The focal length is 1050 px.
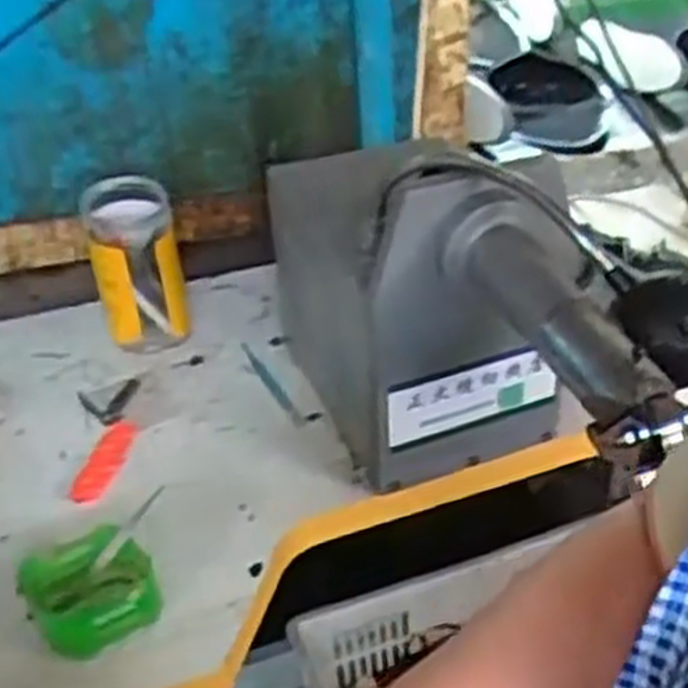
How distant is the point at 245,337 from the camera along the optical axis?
3.989 feet

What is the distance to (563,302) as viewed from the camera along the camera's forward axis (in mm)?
717

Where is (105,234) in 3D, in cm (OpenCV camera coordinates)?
(-23.2, -10.5, 109.6)

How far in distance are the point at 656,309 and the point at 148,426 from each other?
54.9 cm

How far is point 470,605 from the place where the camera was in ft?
5.112

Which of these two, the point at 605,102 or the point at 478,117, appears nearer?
the point at 478,117

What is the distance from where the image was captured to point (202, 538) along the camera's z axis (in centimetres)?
92.8

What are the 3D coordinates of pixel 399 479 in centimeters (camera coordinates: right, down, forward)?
(5.2, 12.9, 98.6)

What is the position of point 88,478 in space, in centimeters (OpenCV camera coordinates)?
(-23.8, 12.9, 102.4)

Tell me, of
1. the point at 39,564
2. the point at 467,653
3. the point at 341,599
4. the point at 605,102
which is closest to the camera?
the point at 467,653

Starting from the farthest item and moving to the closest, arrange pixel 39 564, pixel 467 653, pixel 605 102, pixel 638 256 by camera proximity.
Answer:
pixel 605 102, pixel 638 256, pixel 39 564, pixel 467 653

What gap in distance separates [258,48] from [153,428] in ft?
1.745

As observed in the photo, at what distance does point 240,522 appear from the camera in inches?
37.69

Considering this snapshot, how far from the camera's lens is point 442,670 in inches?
14.85

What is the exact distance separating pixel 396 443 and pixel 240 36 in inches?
24.66

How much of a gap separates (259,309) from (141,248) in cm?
18.8

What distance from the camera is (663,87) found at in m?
1.932

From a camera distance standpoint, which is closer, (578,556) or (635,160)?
(578,556)

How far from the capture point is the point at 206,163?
1474 millimetres

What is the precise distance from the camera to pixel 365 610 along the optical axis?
150.2 cm

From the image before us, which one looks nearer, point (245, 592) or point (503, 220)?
point (503, 220)

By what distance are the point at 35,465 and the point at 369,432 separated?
34.1cm

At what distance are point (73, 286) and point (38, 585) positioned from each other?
68.7cm
